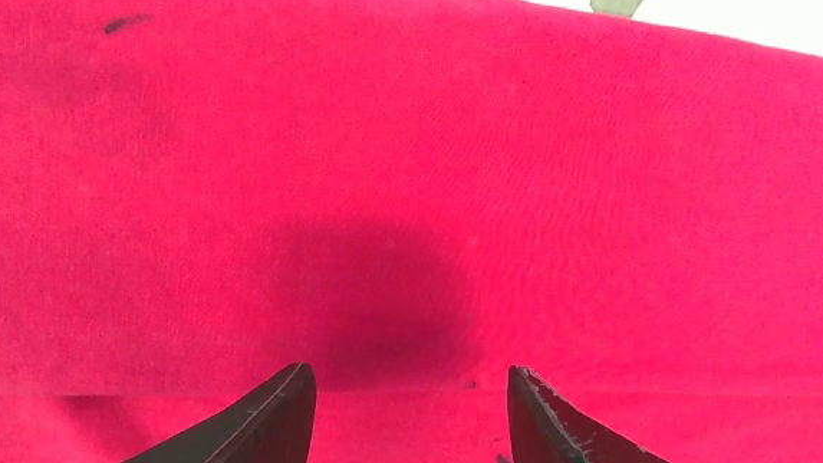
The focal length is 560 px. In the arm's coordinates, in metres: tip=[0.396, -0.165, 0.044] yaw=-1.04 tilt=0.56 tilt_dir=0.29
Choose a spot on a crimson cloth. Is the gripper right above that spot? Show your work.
Crimson cloth: pixel (256, 157)
Going straight down, the gripper lands at: (399, 338)
Offset right in the picture ≈ -0.038 m
Offset up in the picture ≈ 0.055 m
Picture right, in the arm's axes = (cos(yaw), sin(yaw)) = (cos(-1.04), sin(-1.04)) = (0.506, -0.862)
Picture up, in the arm's axes = (-sin(yaw), cos(yaw)) = (0.862, 0.506)
Move = offset right * picture right + offset up * picture up = -0.038 * (0.506, -0.862) + 0.055 * (0.862, 0.506) = (0.028, 0.061) m
Target = tip + move = (0.396, -0.165) + (0.028, 0.061) = (0.424, -0.104) m
Length of the move = sqrt(0.028^2 + 0.061^2) = 0.067 m
Lined up (within 0.02 m)? 0.067 >= 0.02, so no
